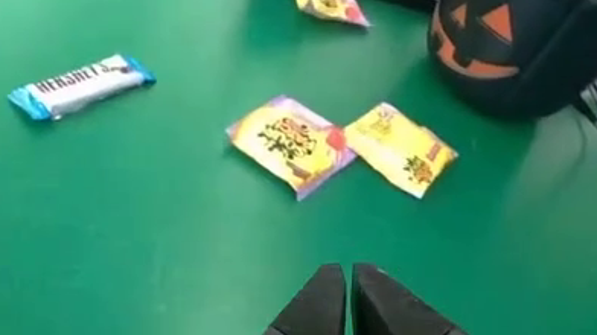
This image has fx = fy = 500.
compared to the white-blue candy packet at (51, 98), the black bucket at (532, 31) is more to the right in this shot.
Toward the white-blue candy packet at (51, 98), the black bucket at (532, 31) must move in the image in this vertical direction: down.
The yellow candy packet at (396, 145) lies, in relation to the black bucket at (532, 31), on the left side of it in the image.
The vertical direction in the picture that takes the black bucket at (532, 31) to the yellow candy packet at (396, 145) is down.
